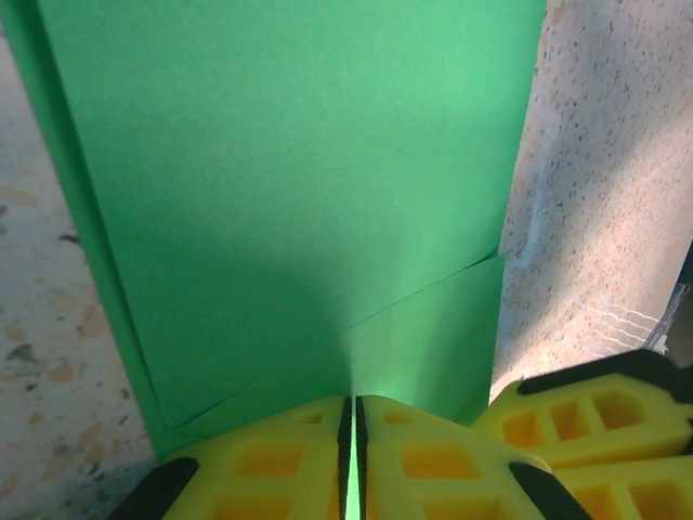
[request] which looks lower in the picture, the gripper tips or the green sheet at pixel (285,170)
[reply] In the picture, the gripper tips appear lower than the green sheet at pixel (285,170).
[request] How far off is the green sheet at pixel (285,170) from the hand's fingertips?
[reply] Something like 5.7 cm.
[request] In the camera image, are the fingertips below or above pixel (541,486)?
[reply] The fingertips appear above pixel (541,486) in the camera image.
